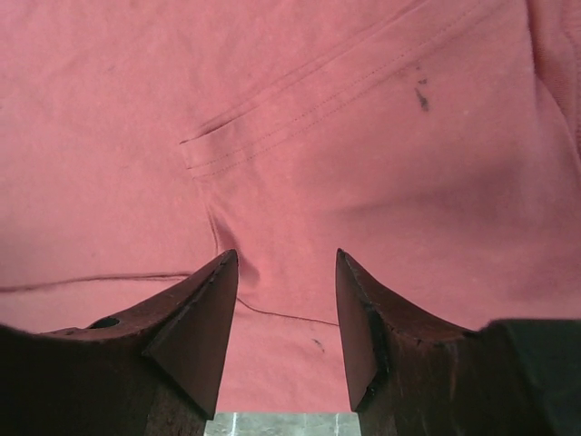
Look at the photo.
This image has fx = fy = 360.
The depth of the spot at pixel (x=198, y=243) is 23.1 cm.
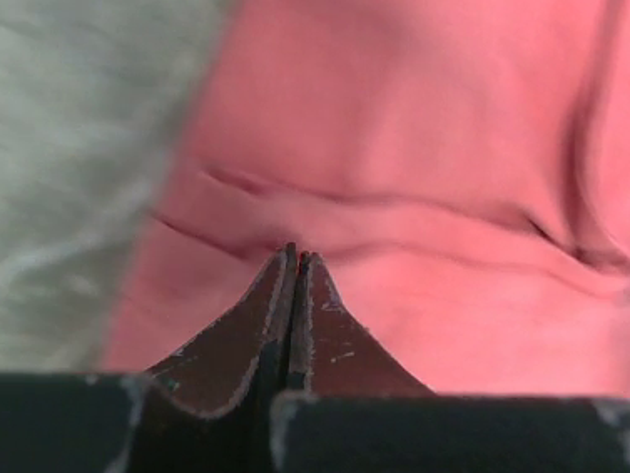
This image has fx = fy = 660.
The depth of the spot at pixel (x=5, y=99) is 13.6 cm.
